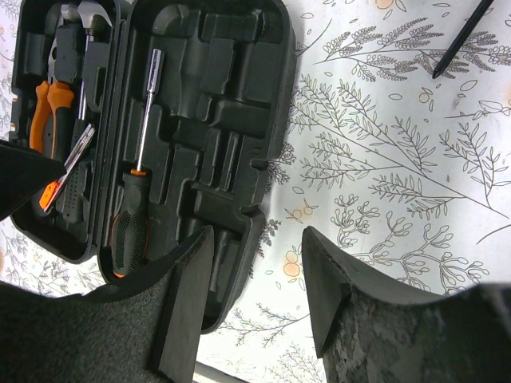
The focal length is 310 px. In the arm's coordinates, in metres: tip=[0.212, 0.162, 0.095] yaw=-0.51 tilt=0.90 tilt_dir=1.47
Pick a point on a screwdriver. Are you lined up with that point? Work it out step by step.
Screwdriver: at (130, 227)
Spot straight below the gripper: (311, 212)
Gap right in the image ≈ -0.147 m
Gap up in the image ≈ -0.017 m
Image right, in the arm's axes = (cos(yaw), sin(yaw)) = (cos(-0.51), sin(-0.51)) = (0.873, -0.488)
Image up, in the arm's axes = (-sin(yaw), cos(yaw)) = (0.488, 0.873)
Move = gap right × image right + gap up × image up = -0.147 × (0.873, -0.488) + (-0.017) × (0.488, 0.873) = (-0.137, 0.057) m
Target = tip + move = (0.212, 0.162) + (-0.137, 0.057) = (0.075, 0.219) m
Distance to move = √((-0.137)² + 0.057²) = 0.148 m
Lined up (within 0.02 m)? 0.148 ≥ 0.02, so no
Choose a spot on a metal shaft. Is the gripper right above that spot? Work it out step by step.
Metal shaft: at (153, 81)
Spot straight below the gripper: (311, 212)
Gap right in the image ≈ -0.124 m
Gap up in the image ≈ 0.103 m
Image right, in the arm's axes = (cos(yaw), sin(yaw)) = (cos(-0.51), sin(-0.51)) = (0.873, -0.488)
Image up, in the arm's axes = (-sin(yaw), cos(yaw)) = (0.488, 0.873)
Move = gap right × image right + gap up × image up = -0.124 × (0.873, -0.488) + 0.103 × (0.488, 0.873) = (-0.058, 0.150) m
Target = tip + move = (0.212, 0.162) + (-0.058, 0.150) = (0.154, 0.312) m
Distance to move = √((-0.058)² + 0.150²) = 0.161 m
Lined up (within 0.02 m)? 0.161 ≥ 0.02, so no
